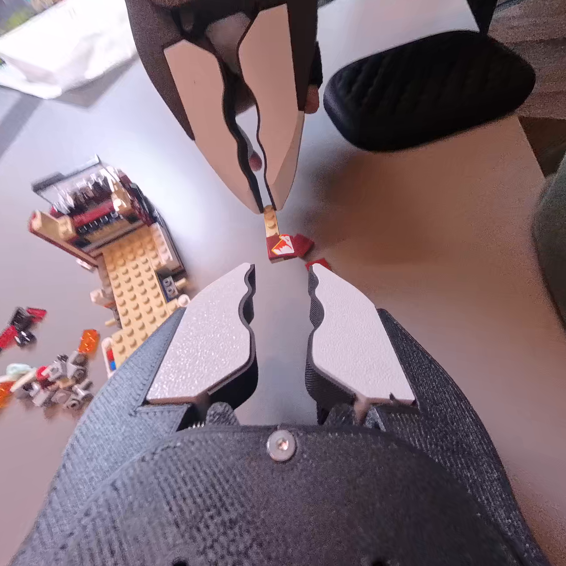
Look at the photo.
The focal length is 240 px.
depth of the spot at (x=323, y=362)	72mm
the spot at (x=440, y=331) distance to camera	155mm
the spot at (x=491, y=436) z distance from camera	131mm
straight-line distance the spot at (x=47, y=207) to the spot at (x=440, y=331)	375mm
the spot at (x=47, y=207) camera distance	246mm
